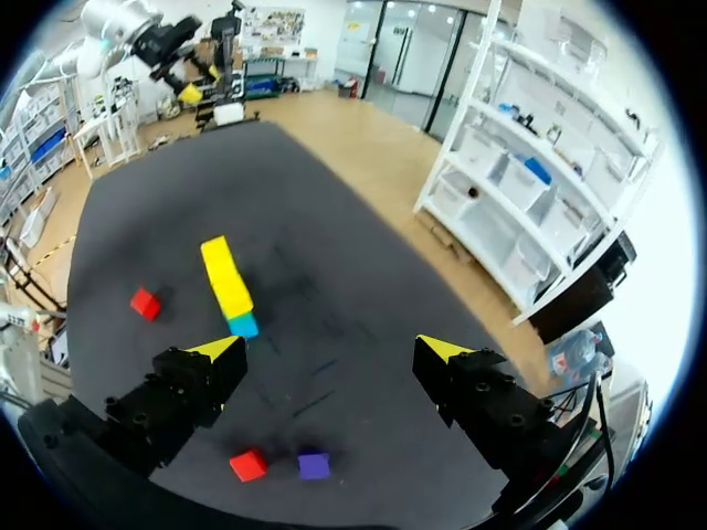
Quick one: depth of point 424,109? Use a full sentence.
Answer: The range from the camera to point 424,109 is 110.5 inches.
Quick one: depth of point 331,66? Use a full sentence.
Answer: The range from the camera to point 331,66 is 121.4 inches.
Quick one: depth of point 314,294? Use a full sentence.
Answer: The range from the camera to point 314,294 is 13.2 inches.
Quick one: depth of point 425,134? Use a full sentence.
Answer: The range from the camera to point 425,134 is 113.6 inches.
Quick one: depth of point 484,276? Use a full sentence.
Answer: The range from the camera to point 484,276 is 55.9 inches.
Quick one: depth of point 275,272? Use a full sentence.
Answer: The range from the camera to point 275,272 is 13.6 inches.
